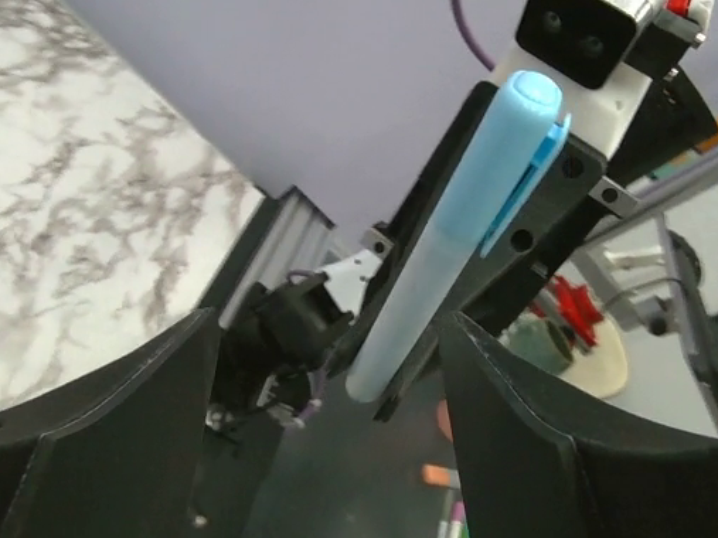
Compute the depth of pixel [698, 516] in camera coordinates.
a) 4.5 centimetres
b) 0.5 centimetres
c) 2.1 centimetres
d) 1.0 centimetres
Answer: a)
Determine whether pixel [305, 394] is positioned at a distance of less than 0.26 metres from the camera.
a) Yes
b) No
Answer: b)
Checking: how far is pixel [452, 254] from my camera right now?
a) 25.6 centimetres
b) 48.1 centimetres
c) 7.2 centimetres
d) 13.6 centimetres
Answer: d)
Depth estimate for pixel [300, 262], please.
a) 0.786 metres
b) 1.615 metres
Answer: a)
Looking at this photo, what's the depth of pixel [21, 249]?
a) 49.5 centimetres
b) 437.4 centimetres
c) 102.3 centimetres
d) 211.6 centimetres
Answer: a)
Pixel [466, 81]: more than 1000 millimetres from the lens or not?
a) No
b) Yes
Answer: a)
